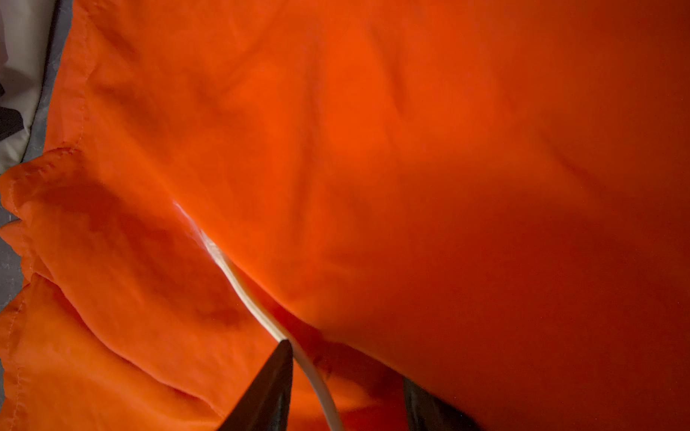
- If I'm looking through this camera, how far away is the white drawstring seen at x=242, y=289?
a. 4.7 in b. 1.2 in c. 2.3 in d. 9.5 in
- a
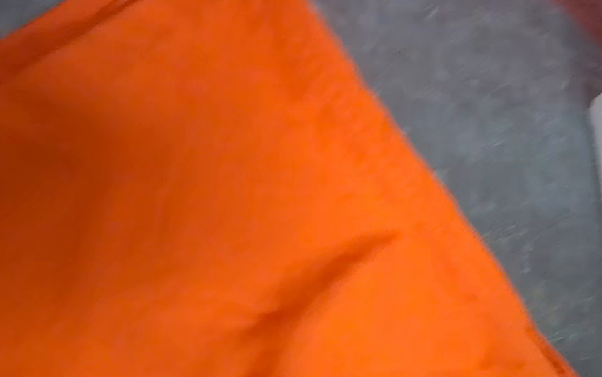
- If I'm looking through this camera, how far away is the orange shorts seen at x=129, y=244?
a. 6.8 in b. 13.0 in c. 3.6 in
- a
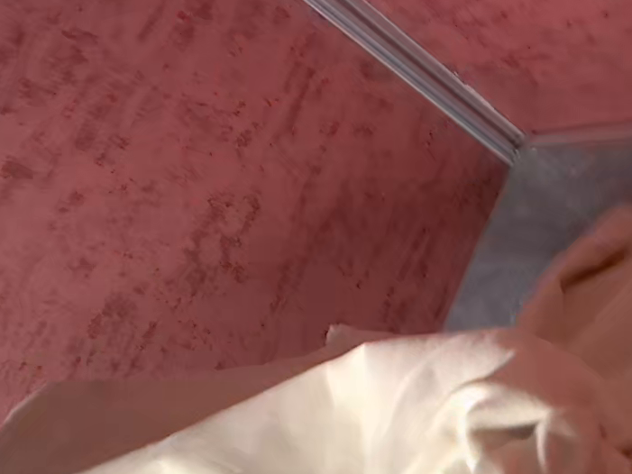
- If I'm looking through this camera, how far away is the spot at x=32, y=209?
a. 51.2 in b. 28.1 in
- b
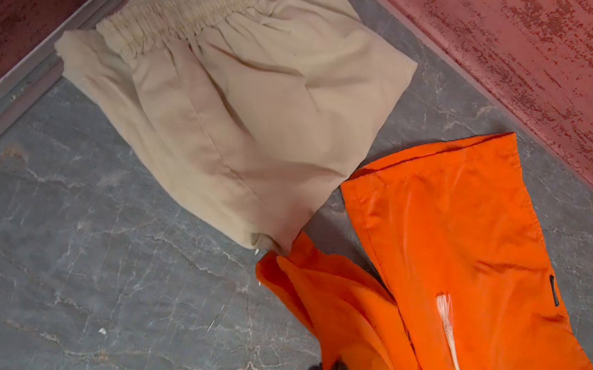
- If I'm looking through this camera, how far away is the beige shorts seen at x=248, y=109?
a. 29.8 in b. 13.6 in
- b
